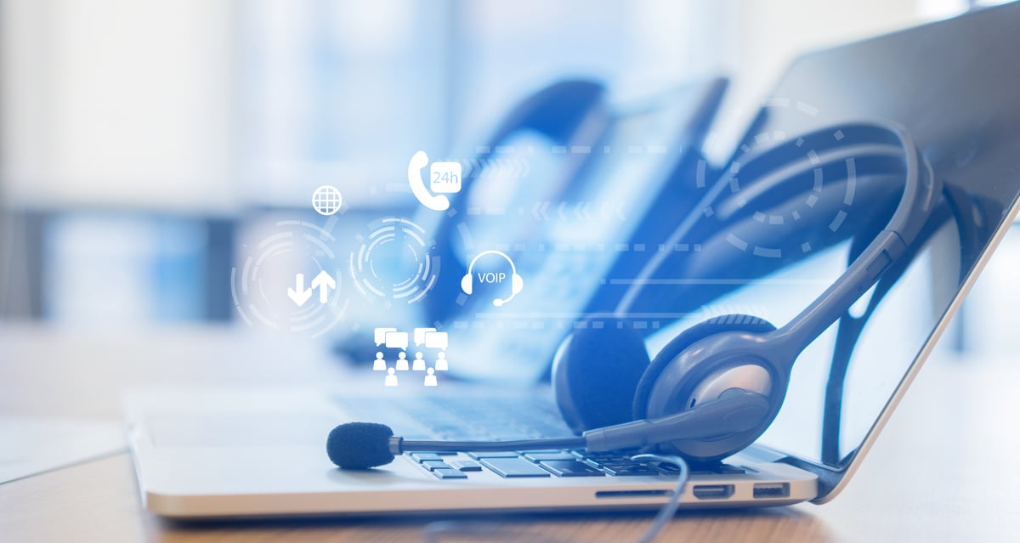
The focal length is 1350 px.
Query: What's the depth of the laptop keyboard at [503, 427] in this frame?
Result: It's roughly 21.8 in from the lens.
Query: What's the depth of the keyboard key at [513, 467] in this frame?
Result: It's roughly 18.7 in from the lens.
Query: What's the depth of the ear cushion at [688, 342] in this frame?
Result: It's roughly 19.2 in from the lens.
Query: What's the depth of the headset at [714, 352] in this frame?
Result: It's roughly 18.9 in from the lens.
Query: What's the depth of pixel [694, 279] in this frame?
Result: It's roughly 21.0 in from the lens.
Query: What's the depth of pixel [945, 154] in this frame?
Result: It's roughly 20.3 in from the lens.
